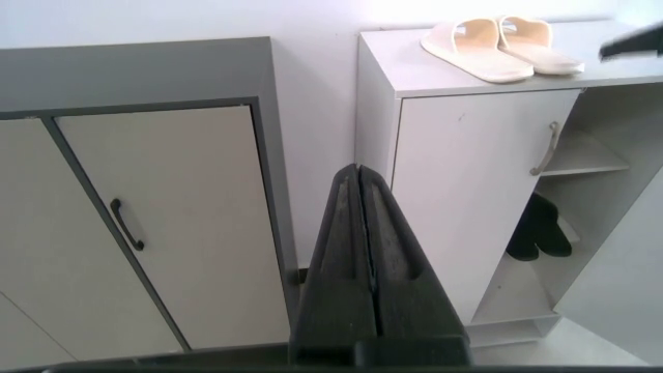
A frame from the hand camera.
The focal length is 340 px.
Question: What depth would a depth sensor at the camera report for the spot at pixel <120, 303>?
a. 1638 mm
b. 1044 mm
c. 665 mm
d. 2570 mm
Answer: c

Question: Which of the black slippers at <544, 228> and the spot at pixel <429, 15> is at the front, depth-wise?
a. the spot at pixel <429, 15>
b. the black slippers at <544, 228>
Answer: a

Question: Say the depth of the spot at pixel <218, 309>.
a. 704 mm
b. 357 mm
Answer: a

Question: Can you tell how far the spot at pixel <104, 174> is from the camera?
a. 979 mm
b. 482 mm
Answer: b

Question: Tell me if the spot at pixel <264, 208> is nearer to the camera than 230 mm.
a. Yes
b. No
Answer: b

Question: At what distance from the camera does the spot at pixel <633, 226> appear?
a. 389 mm
b. 233 mm
c. 649 mm
Answer: c

Question: Measure the straight-line distance from the black slippers at <544, 228> to the spot at pixel <633, 226>.
a. 262 mm
b. 155 mm
Answer: b

